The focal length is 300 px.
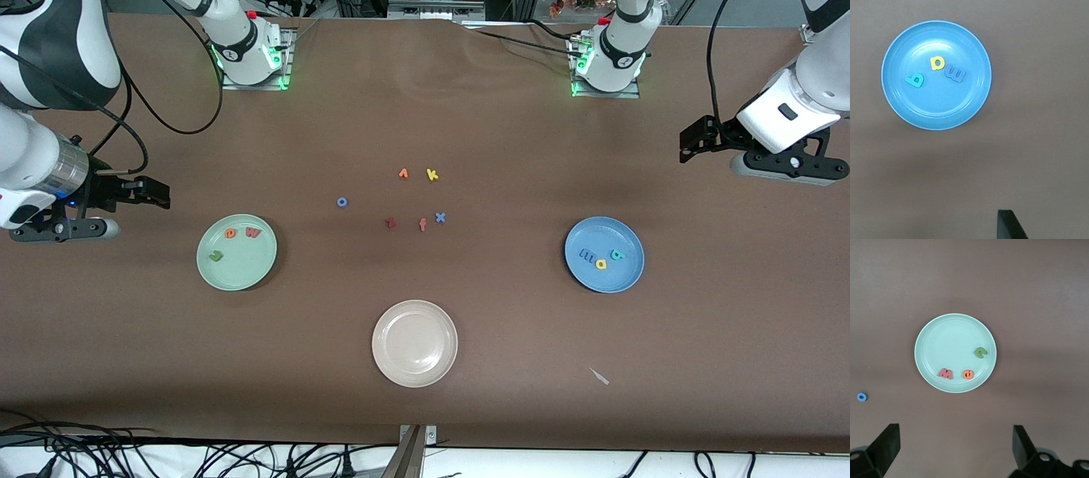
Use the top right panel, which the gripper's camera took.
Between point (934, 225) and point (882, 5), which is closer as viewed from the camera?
point (882, 5)

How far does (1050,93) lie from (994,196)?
0.765 ft

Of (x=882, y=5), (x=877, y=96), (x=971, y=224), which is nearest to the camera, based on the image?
(x=882, y=5)

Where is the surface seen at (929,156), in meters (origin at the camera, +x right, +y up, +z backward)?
(-0.080, -0.073, -0.583)

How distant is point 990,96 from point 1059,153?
18.2 centimetres

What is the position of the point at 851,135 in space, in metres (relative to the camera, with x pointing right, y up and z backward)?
(-0.229, -0.031, -0.552)

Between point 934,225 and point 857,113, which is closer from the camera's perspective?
point 857,113

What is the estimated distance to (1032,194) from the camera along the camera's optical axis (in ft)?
2.066

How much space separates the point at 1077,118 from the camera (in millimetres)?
607

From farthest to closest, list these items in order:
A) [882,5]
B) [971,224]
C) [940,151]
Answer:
[971,224] → [940,151] → [882,5]

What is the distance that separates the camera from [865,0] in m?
0.503

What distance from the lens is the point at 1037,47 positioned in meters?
0.566

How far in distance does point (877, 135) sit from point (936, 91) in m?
0.144

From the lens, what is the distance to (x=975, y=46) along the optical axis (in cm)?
53.0

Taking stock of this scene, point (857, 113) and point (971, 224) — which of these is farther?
point (971, 224)

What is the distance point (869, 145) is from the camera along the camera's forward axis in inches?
22.12

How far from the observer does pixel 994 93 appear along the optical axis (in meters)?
0.574

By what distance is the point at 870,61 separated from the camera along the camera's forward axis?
528 millimetres

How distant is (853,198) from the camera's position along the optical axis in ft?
1.905

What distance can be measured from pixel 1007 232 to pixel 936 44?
44.5 cm

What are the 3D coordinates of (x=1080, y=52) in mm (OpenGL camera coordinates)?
(205, 126, -579)

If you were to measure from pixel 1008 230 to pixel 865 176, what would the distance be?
49.9 cm

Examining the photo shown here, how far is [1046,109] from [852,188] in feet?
1.353
